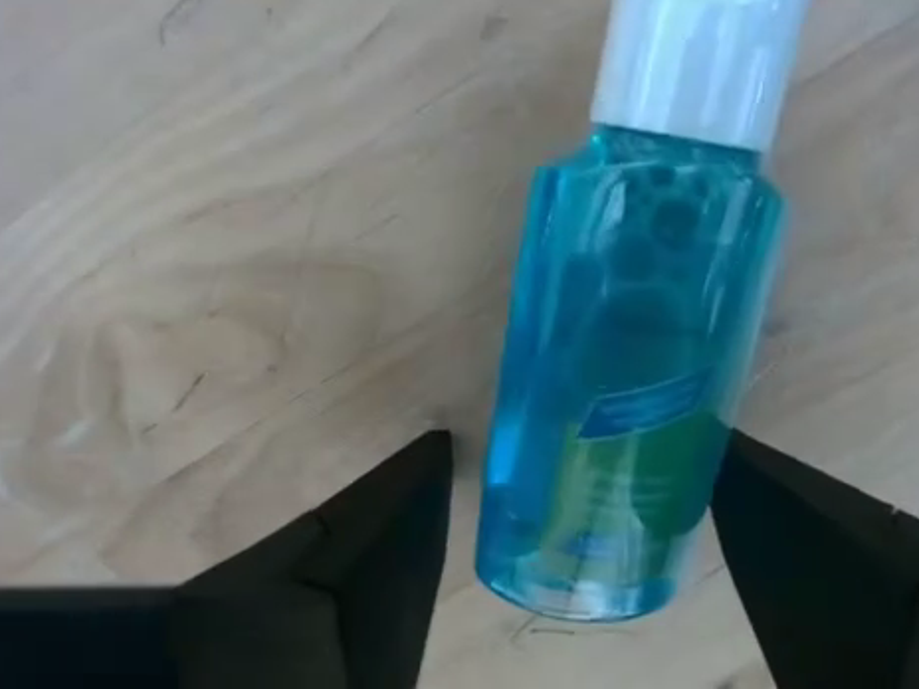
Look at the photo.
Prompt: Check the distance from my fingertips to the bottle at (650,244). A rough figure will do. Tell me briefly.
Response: I estimate 5 centimetres.

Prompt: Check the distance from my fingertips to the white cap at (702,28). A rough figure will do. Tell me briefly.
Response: I estimate 7 centimetres.

